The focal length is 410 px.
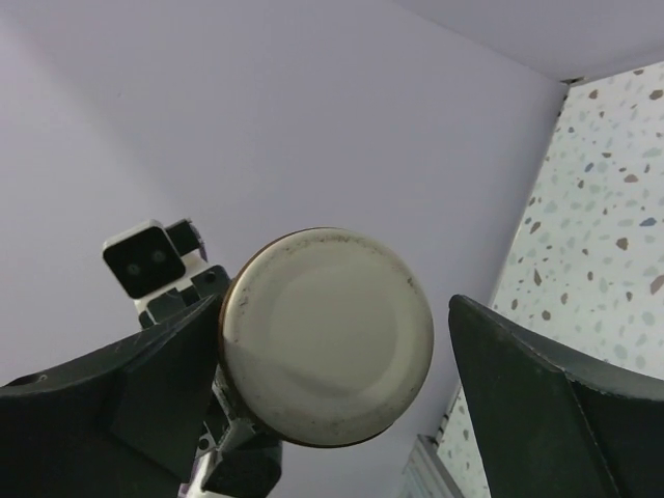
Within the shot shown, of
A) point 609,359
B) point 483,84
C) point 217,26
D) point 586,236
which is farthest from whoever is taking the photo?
point 483,84

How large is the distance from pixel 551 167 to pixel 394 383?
2.218ft

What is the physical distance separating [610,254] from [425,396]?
1.470 feet

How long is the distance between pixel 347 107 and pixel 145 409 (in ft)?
2.148

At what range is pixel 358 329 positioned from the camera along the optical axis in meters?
0.127

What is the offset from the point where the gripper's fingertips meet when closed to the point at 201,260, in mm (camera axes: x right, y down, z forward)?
(-96, -14, 137)

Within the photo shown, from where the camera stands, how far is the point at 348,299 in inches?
5.01

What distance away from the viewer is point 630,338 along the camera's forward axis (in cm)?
47.2

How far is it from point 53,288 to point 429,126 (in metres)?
0.681

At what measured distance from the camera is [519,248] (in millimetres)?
705

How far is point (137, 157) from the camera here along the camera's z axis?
2.092 feet

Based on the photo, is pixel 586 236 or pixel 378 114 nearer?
pixel 586 236

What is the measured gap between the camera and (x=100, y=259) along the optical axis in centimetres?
65.7

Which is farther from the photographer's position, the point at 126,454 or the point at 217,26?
the point at 217,26

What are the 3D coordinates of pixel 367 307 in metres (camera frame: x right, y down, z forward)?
(0.009, 0.016, 0.128)

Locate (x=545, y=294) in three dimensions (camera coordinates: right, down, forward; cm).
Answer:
(31.3, 5.9, 62.0)

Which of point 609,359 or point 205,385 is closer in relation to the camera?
point 205,385

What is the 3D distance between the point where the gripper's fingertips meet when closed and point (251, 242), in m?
0.567

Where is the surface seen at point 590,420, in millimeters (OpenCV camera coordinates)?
(39, 26, 63)

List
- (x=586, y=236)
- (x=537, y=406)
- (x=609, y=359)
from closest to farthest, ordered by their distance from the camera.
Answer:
1. (x=537, y=406)
2. (x=609, y=359)
3. (x=586, y=236)

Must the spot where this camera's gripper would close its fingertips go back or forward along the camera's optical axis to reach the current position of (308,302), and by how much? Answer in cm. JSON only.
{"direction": "back", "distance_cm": 2.4}

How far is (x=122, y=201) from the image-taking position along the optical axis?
646mm

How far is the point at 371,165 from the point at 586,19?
1.177ft

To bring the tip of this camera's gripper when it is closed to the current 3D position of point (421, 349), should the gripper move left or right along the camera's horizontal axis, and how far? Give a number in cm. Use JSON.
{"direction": "right", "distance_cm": 2.7}

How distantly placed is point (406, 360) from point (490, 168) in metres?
0.695

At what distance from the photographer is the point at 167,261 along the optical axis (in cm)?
27.5

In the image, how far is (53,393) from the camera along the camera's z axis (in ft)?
0.206
